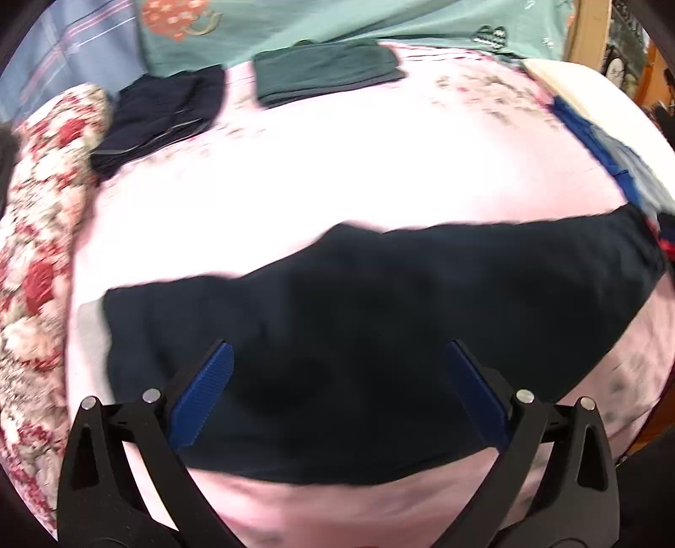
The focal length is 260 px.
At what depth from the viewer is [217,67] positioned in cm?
34.6

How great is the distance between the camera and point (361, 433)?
0.134 m

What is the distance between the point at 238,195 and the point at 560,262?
313mm

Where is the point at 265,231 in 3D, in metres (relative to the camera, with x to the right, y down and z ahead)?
(-0.064, -0.033, 0.222)

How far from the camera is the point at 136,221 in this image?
0.801ft

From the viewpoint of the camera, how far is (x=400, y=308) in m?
0.161

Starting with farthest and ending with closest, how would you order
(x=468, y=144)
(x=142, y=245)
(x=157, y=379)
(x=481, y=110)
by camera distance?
1. (x=481, y=110)
2. (x=468, y=144)
3. (x=142, y=245)
4. (x=157, y=379)

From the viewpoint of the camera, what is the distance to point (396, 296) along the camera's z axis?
0.163m

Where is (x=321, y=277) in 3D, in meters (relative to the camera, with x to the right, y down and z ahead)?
(-0.011, 0.006, 0.174)

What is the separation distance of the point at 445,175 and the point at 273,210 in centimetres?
17.8

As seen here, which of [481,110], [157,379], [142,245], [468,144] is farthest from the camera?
[481,110]

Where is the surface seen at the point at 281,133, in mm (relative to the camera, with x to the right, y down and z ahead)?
(-70, -168, 288)

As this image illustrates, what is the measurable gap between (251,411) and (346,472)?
0.233 feet

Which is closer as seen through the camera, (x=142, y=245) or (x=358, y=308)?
(x=358, y=308)

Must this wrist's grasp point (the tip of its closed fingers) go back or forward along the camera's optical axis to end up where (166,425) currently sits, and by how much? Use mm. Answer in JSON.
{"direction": "back", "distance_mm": 77}

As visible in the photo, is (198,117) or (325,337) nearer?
(325,337)

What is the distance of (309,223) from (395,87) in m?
0.297

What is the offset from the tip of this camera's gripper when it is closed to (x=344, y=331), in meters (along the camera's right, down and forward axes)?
(0.005, 0.005, 0.030)

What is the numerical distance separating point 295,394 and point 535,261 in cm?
20.8

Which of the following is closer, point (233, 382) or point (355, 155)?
point (233, 382)

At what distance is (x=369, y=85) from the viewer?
1.097 feet

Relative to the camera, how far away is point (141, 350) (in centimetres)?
13.1

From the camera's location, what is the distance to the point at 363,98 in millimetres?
317

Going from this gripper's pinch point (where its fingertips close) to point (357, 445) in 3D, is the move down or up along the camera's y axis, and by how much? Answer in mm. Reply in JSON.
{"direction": "down", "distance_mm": 73}

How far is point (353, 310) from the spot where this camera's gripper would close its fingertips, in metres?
0.036

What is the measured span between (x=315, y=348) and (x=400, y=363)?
0.177ft

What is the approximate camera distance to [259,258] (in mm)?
210
